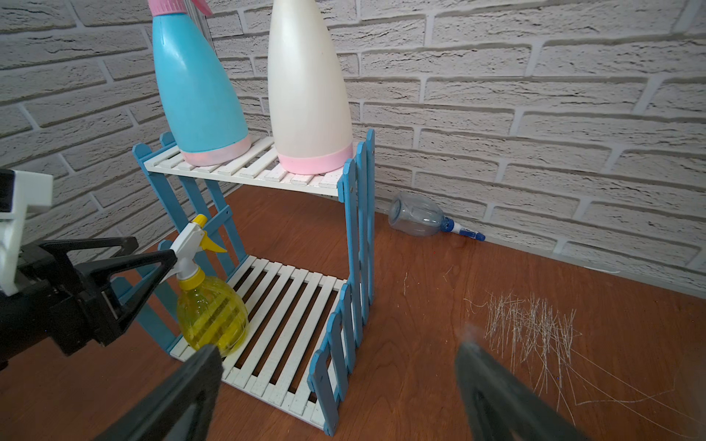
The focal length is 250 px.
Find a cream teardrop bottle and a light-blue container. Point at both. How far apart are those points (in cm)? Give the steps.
Cream teardrop bottle: pixel (310, 112), depth ≈ 23.3 cm
Light-blue container: pixel (197, 94), depth ≈ 26.4 cm
Gap in the image plane ≈ 12.8 cm
Depth gap = 26.4 - 23.3 = 3.1 cm
Total distance = sqrt(gap in the image plane^2 + depth gap^2) = sqrt(12.8^2 + 3.1^2) = 13.2 cm
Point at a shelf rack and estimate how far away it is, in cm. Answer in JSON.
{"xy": [256, 169], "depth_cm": 28.3}
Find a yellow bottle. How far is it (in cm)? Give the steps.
Position in the image: (211, 313)
Edge pixels: (182, 231), (226, 355)
Span in the image = sqrt((226 - 182)^2 + (355 - 231)^2) = 132 px
Physical span ≈ 19.4 cm
Depth = focal length * physical span / span in the image = 250 * 19.4 / 132 = 36.7 cm
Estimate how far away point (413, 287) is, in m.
0.485
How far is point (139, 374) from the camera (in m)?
0.394
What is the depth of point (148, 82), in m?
0.621
